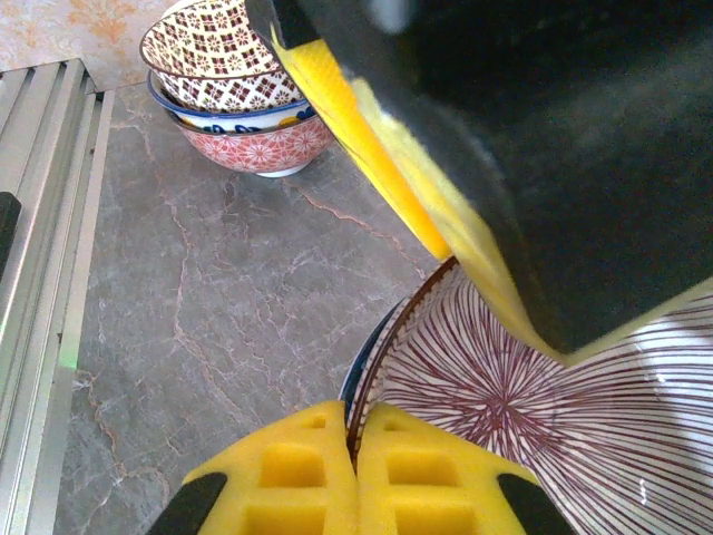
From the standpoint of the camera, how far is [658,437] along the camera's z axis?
0.398 feet

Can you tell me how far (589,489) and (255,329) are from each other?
15.5cm

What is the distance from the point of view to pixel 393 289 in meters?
0.227

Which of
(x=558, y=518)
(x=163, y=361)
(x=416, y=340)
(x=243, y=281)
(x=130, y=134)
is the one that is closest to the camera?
(x=558, y=518)

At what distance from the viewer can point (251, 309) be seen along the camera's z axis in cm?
22.5

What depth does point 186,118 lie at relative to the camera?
0.736ft

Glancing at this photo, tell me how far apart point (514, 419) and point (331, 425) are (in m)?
0.069

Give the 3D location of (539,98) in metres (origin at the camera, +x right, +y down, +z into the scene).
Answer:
(0.014, -0.012, 0.033)

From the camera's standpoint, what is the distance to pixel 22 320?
0.245 metres

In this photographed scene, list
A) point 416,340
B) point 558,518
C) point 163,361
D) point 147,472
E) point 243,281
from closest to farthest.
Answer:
1. point 558,518
2. point 416,340
3. point 147,472
4. point 163,361
5. point 243,281

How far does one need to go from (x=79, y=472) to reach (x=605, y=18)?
22.6 centimetres

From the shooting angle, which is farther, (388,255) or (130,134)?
(130,134)

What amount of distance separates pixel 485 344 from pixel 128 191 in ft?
0.881

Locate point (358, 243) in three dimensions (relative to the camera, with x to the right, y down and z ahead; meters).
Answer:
(-0.002, -0.012, 0.249)

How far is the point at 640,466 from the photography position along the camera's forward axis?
120 mm

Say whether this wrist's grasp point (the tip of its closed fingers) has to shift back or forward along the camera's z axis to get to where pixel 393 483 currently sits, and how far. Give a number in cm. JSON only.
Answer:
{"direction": "back", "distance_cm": 3.0}

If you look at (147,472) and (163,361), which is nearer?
(147,472)

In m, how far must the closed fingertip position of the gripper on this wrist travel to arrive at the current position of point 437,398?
0.031

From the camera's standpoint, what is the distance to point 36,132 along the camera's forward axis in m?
0.351

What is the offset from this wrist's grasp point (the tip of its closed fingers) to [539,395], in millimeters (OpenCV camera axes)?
(52, 3, 34)

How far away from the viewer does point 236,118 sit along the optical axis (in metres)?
0.219

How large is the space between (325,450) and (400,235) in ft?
0.612

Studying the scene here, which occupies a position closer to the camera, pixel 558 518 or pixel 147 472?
pixel 558 518

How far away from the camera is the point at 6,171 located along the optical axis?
0.319 metres

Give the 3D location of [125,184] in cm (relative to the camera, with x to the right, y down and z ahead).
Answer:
(-16.3, -5.5, 29.9)

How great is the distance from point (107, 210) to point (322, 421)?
26.4 centimetres

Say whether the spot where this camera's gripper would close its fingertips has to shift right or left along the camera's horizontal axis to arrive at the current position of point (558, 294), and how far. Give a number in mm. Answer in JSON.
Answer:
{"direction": "right", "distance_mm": 19}
